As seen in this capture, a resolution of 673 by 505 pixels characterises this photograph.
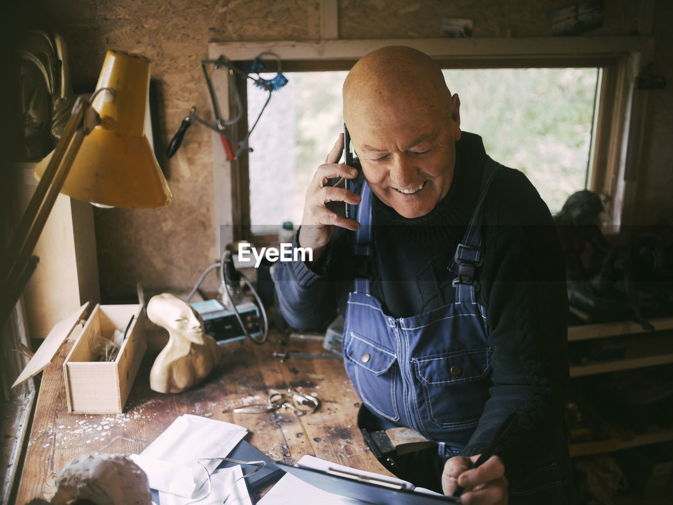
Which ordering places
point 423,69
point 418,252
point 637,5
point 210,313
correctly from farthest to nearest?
point 637,5
point 210,313
point 418,252
point 423,69

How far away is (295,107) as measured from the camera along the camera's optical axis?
2.14 m

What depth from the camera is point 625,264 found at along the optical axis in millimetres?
2018

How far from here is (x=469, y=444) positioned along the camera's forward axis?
1078 mm

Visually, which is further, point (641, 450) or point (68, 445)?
point (641, 450)

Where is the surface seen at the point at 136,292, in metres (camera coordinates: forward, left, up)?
(2.09, 0.83, -0.16)

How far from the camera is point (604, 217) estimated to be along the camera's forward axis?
241cm

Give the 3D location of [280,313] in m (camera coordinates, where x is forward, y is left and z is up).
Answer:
(1.87, 0.21, -0.23)

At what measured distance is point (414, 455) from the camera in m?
1.35

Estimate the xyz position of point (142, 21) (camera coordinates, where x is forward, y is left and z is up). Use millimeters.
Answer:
(1815, 697, 831)

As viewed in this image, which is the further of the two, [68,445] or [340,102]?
[340,102]

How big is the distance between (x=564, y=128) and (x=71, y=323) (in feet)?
7.31

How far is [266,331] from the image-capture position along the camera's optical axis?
1811mm

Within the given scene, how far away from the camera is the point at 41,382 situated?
4.89 feet

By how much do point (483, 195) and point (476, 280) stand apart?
0.21 meters

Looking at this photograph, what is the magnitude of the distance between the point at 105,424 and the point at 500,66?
2018 mm

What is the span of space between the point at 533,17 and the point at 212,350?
1.80 metres

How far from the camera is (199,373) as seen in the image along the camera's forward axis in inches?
59.0

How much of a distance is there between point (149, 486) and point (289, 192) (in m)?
1.44

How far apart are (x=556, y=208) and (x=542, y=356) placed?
1535 millimetres

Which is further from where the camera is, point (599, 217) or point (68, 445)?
point (599, 217)

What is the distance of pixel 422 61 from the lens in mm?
1098

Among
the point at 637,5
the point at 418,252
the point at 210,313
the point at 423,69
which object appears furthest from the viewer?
the point at 637,5
